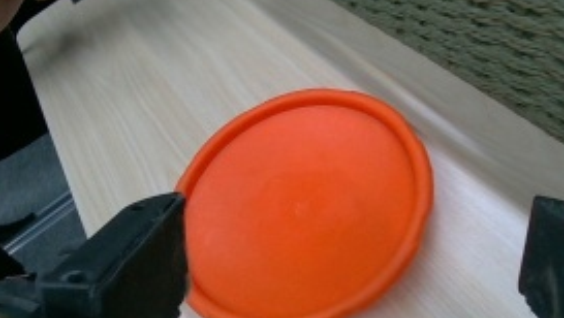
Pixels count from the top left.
> How far into the scene is the disc near (310, 207), counting from the camera, in inches? No need to be exact. Say it as you would aloud.
Ten inches
> How far into the scene is the surface at (143, 304), counting from the camera, in inches? No need to be exact. Say it as you would aloud.
Three inches
> How far into the scene is the surface at (546, 79), counting from the camera, in inches? No need to be exact. Say it as you would aloud.
Eight inches
